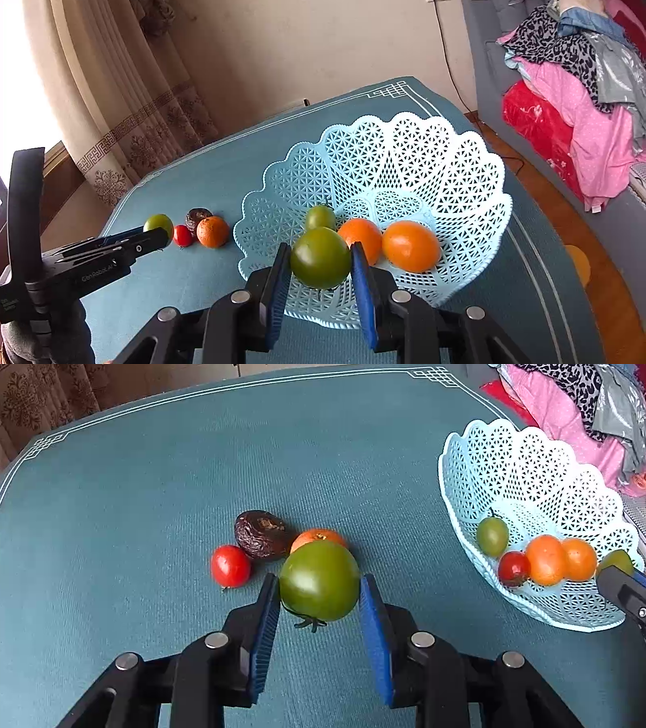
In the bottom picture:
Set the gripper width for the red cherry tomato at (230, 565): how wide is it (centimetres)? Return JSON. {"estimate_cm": 2.9}
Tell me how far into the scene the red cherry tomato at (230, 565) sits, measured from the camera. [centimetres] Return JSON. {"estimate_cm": 19.2}
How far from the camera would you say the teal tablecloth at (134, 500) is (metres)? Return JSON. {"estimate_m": 0.254}
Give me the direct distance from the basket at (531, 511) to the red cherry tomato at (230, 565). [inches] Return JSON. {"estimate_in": 11.0}
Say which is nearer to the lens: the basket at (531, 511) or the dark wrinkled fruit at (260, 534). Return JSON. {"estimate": "dark wrinkled fruit"}
